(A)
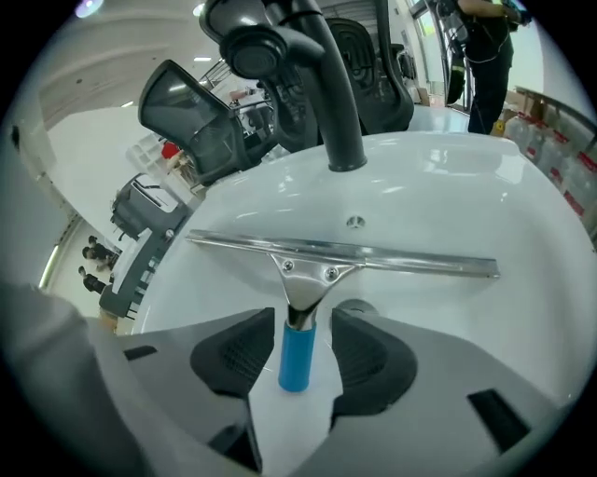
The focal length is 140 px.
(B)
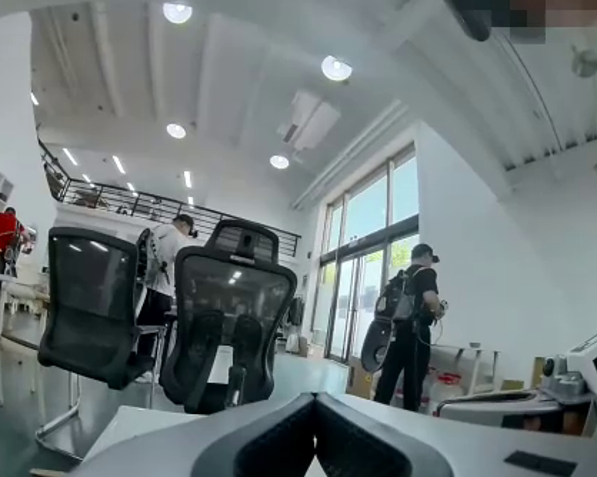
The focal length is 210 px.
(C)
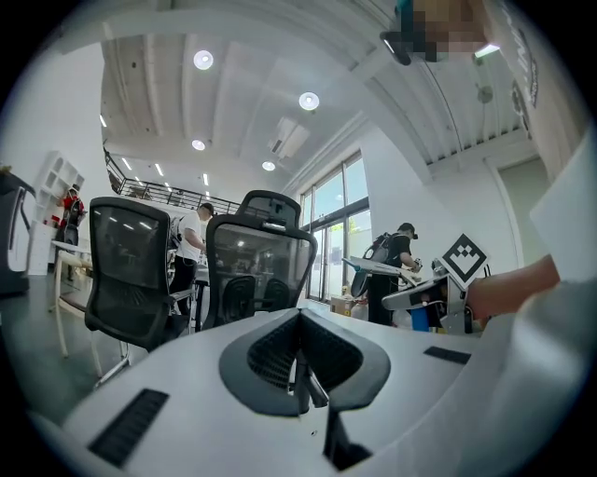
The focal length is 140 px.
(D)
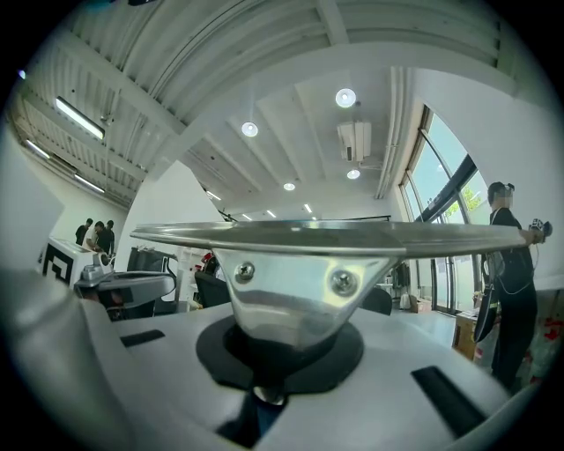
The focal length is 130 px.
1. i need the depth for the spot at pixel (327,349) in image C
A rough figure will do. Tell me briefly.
The depth is 7cm.
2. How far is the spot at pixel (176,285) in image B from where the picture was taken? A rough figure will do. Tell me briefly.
About 80cm from the camera.
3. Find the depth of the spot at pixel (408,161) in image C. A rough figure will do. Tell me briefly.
It's roughly 152cm from the lens.
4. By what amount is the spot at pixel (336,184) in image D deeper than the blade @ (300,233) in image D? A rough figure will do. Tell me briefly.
552cm behind.
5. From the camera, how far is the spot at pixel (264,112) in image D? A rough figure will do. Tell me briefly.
329cm, roughly.
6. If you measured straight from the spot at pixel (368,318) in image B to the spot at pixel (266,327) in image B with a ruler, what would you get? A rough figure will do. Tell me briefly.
~332cm
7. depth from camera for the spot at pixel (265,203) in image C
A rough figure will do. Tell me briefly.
Maybe 60cm.
